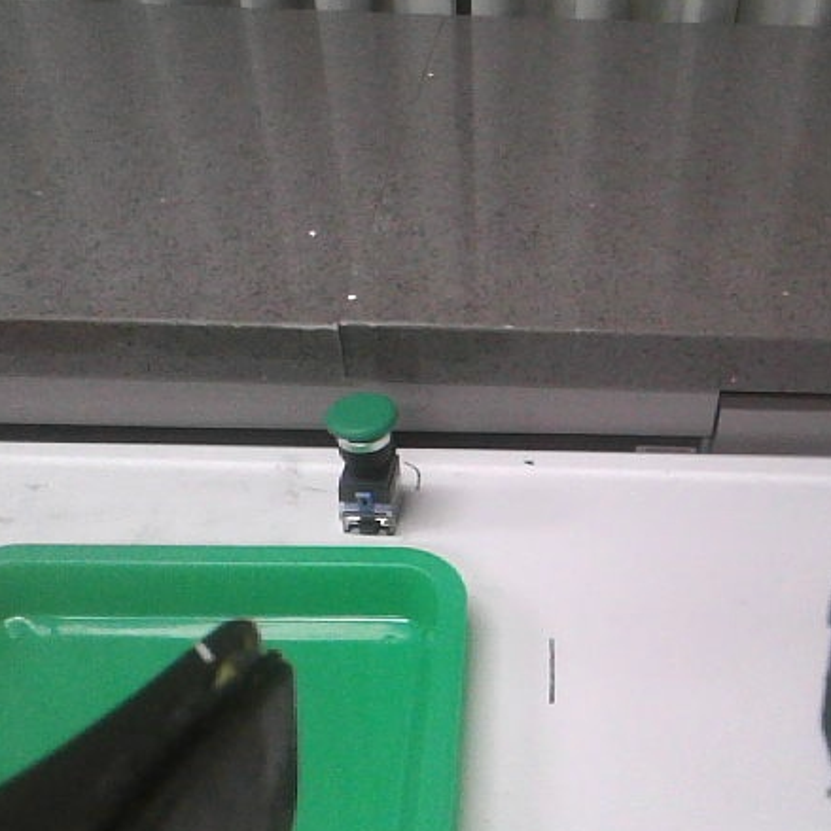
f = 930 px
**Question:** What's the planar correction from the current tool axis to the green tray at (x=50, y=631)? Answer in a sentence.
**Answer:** In gripper coordinates, pointing the fingers straight at the green tray at (x=50, y=631) calls for a shift of 24.7 cm to the left and 19.1 cm down.

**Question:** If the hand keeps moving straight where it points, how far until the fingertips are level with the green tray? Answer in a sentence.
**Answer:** To be level with the green tray, the gripper must still advance 30.4 cm.

